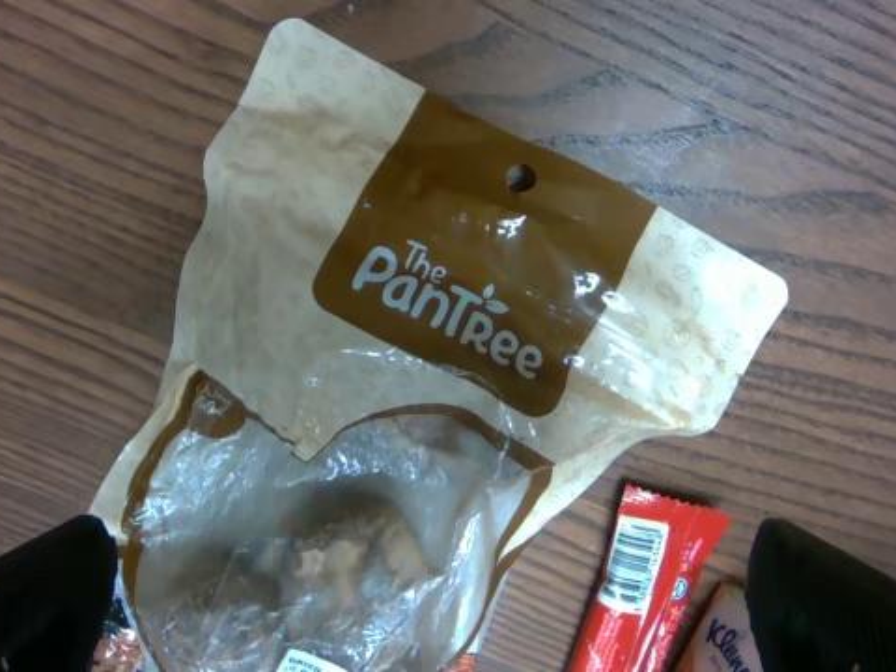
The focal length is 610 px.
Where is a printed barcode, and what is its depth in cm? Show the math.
Position in the image: (639, 542)
Edges: (608, 558), (657, 570)
Span in the image = √((657 - 608)² + (570 - 558)²) = 50 px
Actual span ≈ 1.5 cm
Depth = focal length · actual span / span in the image = 610 · 1.5 / 50 = 18.3 cm
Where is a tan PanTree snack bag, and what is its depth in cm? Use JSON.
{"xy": [462, 320], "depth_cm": 15.4}
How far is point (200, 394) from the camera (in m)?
0.183
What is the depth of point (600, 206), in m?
0.158
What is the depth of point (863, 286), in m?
0.173
